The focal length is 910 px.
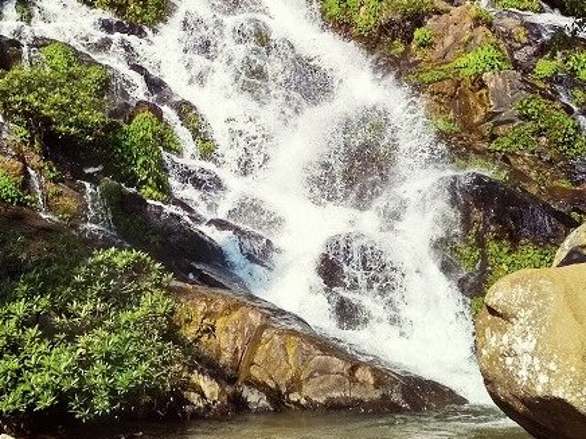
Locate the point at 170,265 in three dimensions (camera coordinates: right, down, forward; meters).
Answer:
(-1.93, 0.72, 14.20)

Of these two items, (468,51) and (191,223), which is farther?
(468,51)

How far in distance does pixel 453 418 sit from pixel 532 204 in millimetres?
6841

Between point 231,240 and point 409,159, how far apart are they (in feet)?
17.0

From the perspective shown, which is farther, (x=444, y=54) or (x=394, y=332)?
(x=444, y=54)

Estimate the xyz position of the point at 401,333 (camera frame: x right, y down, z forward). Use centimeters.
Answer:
(169, 179, 1426)

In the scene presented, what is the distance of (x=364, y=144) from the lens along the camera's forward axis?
65.3ft

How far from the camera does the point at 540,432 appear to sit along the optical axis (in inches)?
227

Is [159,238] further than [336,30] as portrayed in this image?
No

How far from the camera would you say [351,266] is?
15.3 metres

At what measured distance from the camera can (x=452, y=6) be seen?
2460 centimetres

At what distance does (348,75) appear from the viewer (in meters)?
22.8

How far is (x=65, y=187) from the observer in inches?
639

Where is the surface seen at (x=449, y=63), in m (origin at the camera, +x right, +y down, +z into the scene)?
(3.79, -3.78, 21.98)

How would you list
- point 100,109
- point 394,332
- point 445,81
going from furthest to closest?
point 445,81
point 100,109
point 394,332

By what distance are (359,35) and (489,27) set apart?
3551 millimetres

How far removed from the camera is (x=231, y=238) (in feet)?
52.9

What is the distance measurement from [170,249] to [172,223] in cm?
106

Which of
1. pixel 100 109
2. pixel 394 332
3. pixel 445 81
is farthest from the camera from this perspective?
pixel 445 81

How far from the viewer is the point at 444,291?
50.1ft

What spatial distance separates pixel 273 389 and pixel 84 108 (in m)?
8.28

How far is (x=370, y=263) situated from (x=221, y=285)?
2.70m

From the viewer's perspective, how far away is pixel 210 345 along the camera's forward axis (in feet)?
38.8
